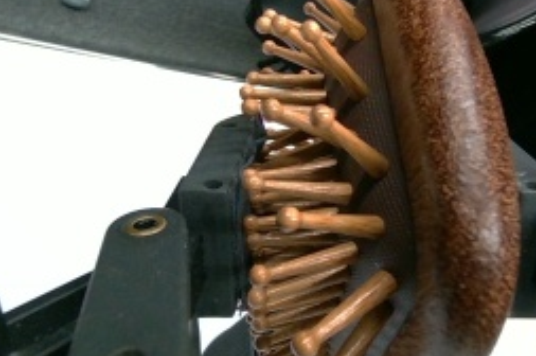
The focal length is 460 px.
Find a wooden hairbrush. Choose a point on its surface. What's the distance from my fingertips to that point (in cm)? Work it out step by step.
Where the fingertips would meet: at (362, 160), depth ≈ 11.2 cm
Wooden hairbrush: at (382, 221), depth ≈ 7.8 cm
Forward = object depth - fingertip depth = 7.8 - 11.2 = -3.4 cm
Right of the fingertips ≈ 0.0 cm
Down from the fingertips ≈ 1.0 cm
Straight-line distance = √(forward² + right² + down²) = √((-3.4)² + 0.0² + 1.0²) = 3.5 cm
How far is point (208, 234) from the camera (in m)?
0.08
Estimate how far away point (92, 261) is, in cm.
26.4
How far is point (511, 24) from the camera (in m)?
0.72
